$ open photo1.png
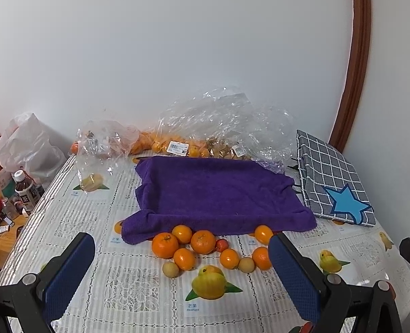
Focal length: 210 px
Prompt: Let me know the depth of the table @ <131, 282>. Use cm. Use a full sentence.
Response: The distance from the camera to the table @ <131, 282> is 25.4 cm.

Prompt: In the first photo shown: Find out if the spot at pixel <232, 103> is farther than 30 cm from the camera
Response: yep

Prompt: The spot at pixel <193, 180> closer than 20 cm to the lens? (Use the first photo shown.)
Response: nope

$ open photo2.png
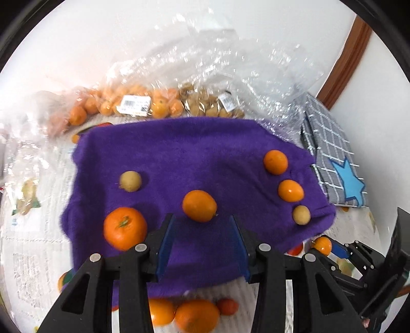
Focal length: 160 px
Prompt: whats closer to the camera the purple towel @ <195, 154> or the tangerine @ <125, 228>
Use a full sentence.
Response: Between the purple towel @ <195, 154> and the tangerine @ <125, 228>, the one that comes first in depth is the tangerine.

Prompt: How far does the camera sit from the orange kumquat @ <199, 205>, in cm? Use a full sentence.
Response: The orange kumquat @ <199, 205> has a depth from the camera of 15.7 cm.

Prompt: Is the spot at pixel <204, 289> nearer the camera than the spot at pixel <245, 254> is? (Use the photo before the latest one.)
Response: yep

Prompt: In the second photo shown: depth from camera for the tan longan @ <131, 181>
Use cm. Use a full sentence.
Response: The depth at the tan longan @ <131, 181> is 16.5 cm.

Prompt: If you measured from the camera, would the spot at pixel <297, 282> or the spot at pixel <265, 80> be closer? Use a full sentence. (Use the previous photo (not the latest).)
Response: Between the spot at pixel <297, 282> and the spot at pixel <265, 80>, the one closer to the camera is the spot at pixel <297, 282>.

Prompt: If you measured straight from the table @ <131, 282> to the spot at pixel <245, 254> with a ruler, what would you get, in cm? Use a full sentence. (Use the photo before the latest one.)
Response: From the table @ <131, 282> to the spot at pixel <245, 254> it is 19.7 cm.

